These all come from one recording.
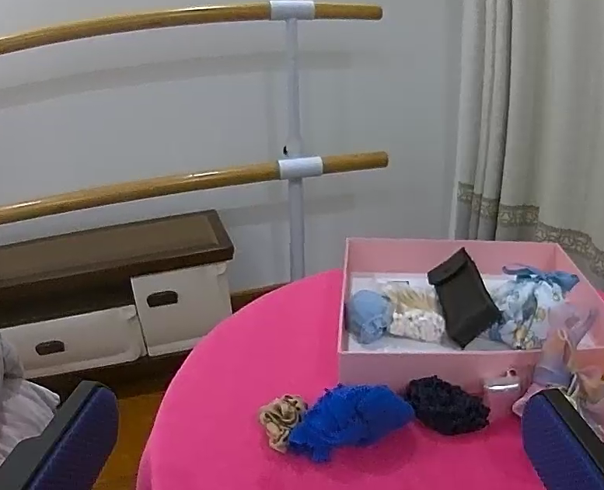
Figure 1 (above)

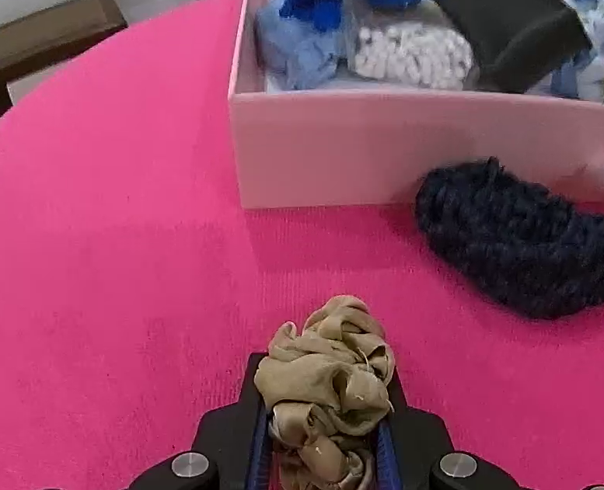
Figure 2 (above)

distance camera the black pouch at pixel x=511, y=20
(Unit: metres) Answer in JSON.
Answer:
{"result_m": 0.2}
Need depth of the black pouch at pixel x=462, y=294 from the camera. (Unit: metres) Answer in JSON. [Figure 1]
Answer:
{"result_m": 0.5}
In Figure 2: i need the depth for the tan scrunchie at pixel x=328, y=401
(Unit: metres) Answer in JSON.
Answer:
{"result_m": 0.1}
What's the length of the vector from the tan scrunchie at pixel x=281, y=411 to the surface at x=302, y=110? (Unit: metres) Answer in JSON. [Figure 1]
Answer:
{"result_m": 1.4}
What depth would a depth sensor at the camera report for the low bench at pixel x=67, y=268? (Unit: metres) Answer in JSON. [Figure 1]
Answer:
{"result_m": 1.3}
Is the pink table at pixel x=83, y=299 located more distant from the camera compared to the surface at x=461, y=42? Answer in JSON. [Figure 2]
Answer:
{"result": false}
